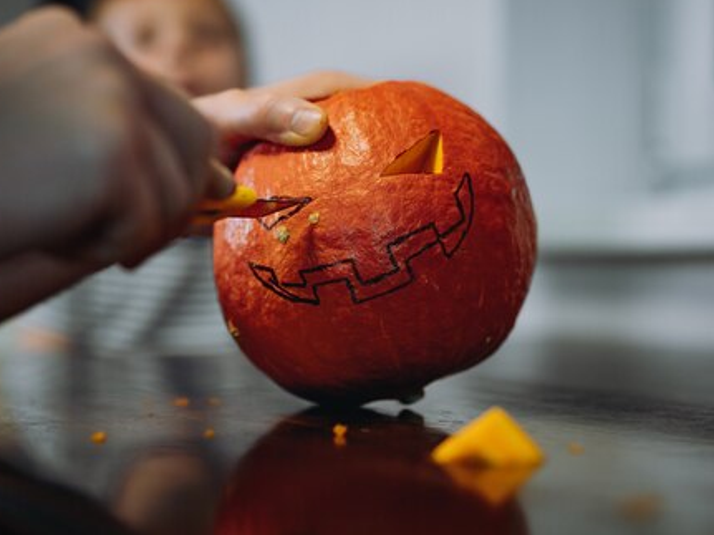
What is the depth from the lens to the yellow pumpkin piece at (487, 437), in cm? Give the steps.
Opposite edges: (431, 455), (543, 455)
Actual size across the view ≈ 4.8 cm
Apparent size = 543 − 431 = 112 px
Focal length ≈ 990 px
Depth = focal length × actual size / apparent size = 990 × 4.8 / 112 = 42.4 cm
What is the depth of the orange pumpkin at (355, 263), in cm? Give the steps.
Opposite edges: (379, 82), (377, 401)
Actual size across the view ≈ 18.2 cm
Apparent size = √((379 − 377)² + (401 − 82)²) = 319 px
Depth = focal length × actual size / apparent size = 990 × 18.2 / 319 = 56.5 cm
